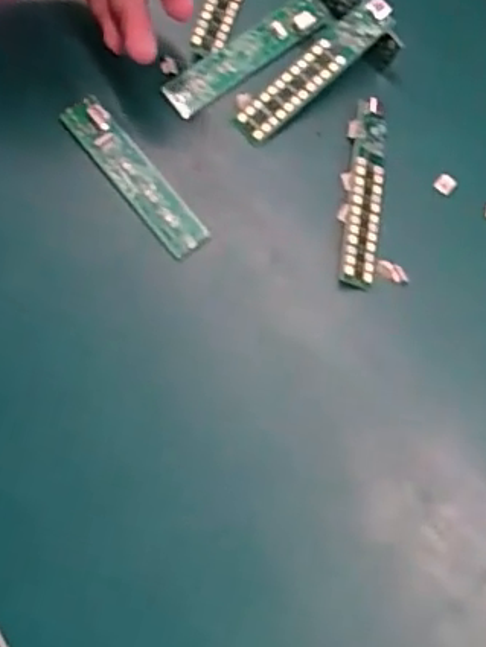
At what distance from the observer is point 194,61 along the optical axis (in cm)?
38.0

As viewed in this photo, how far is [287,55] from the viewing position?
37.7 centimetres

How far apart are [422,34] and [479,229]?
0.325 ft

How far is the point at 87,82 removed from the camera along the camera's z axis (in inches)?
14.86

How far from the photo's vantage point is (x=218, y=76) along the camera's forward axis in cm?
37.8

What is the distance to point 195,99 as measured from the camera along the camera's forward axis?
37.6cm

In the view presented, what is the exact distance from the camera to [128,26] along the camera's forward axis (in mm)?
337

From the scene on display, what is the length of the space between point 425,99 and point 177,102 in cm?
11.6

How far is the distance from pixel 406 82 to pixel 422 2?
4.3 centimetres

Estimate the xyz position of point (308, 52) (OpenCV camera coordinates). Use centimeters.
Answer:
(2.9, -12.2, 36.9)

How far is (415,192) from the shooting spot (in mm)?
371

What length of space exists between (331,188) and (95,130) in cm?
10.7

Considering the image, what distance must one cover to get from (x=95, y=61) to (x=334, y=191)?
4.88 inches

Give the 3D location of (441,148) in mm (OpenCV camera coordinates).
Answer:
(90, -79, 375)

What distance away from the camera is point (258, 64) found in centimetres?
38.0

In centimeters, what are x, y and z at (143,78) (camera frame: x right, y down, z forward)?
(-4.5, -11.2, 37.9)

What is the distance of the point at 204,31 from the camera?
0.38 m
